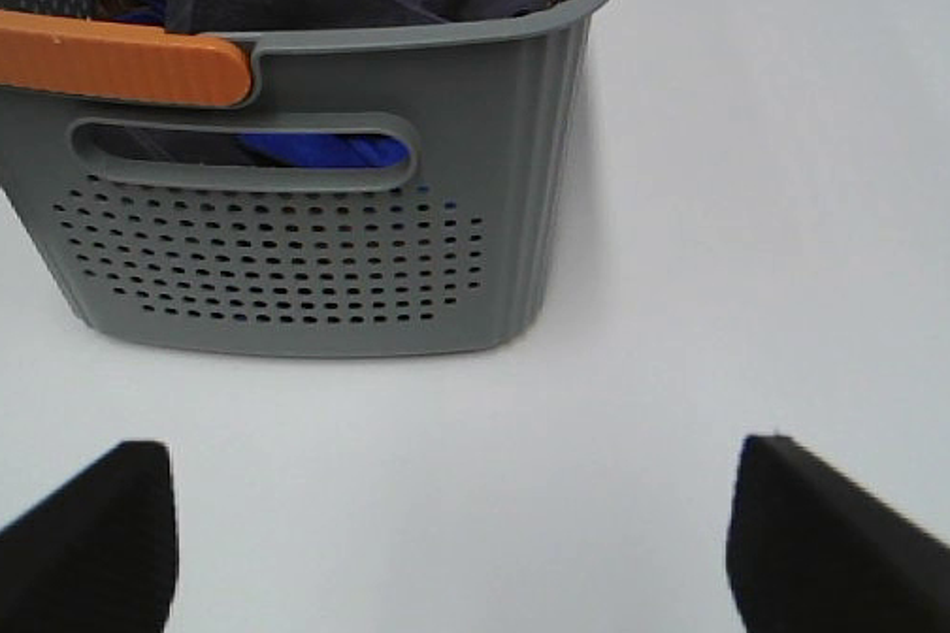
Direction check: does moving the blue cloth located at (327, 149) to the orange handle mean going left or right in the image? Left.
In the wrist camera's frame, what's the left/right, up/down and forward/back translation from the orange handle located at (32, 38) to the grey perforated basket located at (308, 253)? Right: 70 mm, then down: 65 mm, then forward: 83 mm.
Quick one: is the orange handle farther from the lens than the blue cloth located at (327, 149), or closer? Closer.
On the screen, to get to the grey perforated basket located at (308, 253), which vertical direction does the blue cloth located at (327, 149) need to take? Down.
